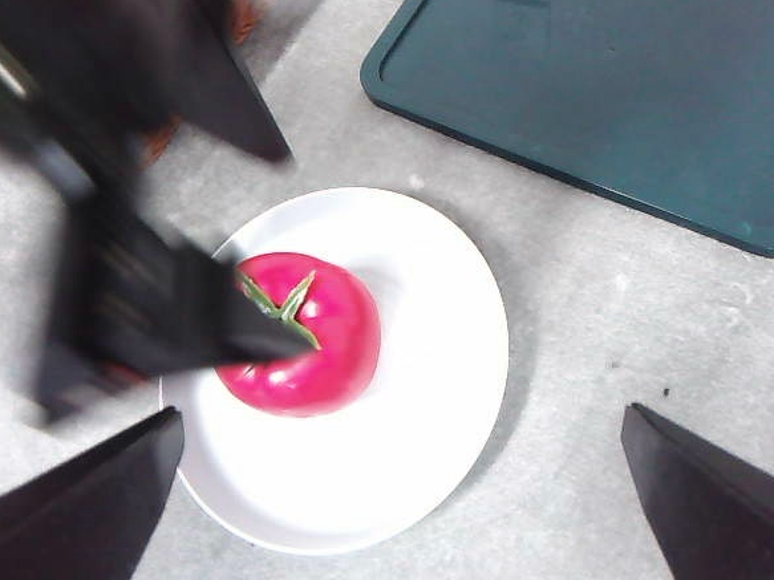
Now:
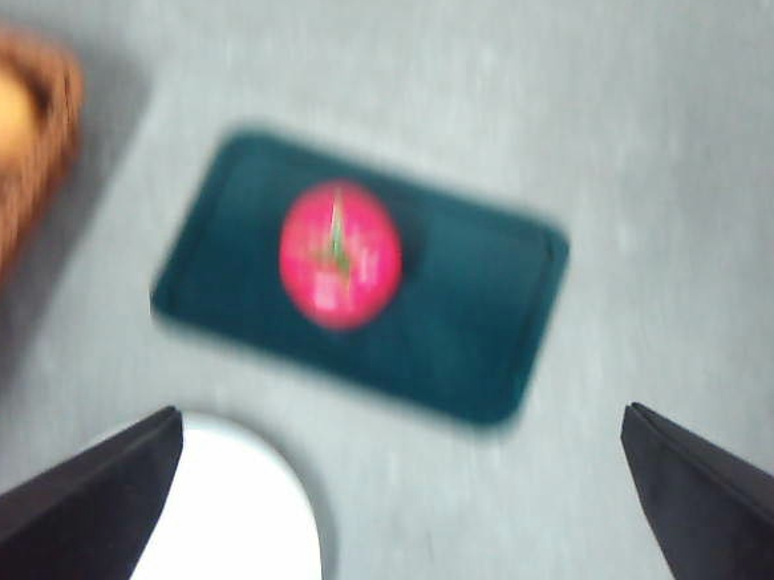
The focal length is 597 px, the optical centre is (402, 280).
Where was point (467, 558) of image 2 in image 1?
[726, 419]
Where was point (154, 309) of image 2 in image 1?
[364, 87]
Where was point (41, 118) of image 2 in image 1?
out of view
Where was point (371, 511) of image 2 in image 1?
[584, 333]
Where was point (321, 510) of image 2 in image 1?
[517, 321]
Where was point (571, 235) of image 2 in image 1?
out of view
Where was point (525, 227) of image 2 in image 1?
out of view
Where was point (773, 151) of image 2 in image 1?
out of view
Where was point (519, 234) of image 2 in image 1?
out of view
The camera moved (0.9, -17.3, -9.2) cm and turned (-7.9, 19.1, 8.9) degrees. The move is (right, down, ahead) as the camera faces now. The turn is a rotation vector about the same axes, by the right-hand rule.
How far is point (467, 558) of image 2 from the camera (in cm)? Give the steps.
Match in image 1: (726, 419)
Lens distortion: small
With the camera's turn undone = (726, 419) rotated by (7.9, -19.1, -8.9) degrees = (507, 293)
Disparity in y = 293 - 558 = -265 px
Pixels from centre = 293 - 280 = 13 px
Depth = (focal length * move down - pixels from centre * move ahead) / disparity = (597 * (-17.3) - 13 * (-9.2)) / (-265) = (-10328.1 - (-119.6)) / (-265) = -10208.5 / (-265) = 38.5 cm
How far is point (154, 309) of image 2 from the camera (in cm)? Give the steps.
Match in image 1: (364, 87)
Lens distortion: small
With the camera's turn undone = (364, 87) rotated by (7.9, -19.1, -8.9) degrees = (100, -6)
Disparity in y = -6 - 309 = -315 px
Pixels from centre = -6 - 280 = -286 px
Depth = (focal length * move down - pixels from centre * move ahead) / disparity = (597 * (-17.3) - (-286) * (-9.2)) / (-315) = (-10328.1 - 2631.2) / (-315) = -12959.3 / (-315) = 41.1 cm
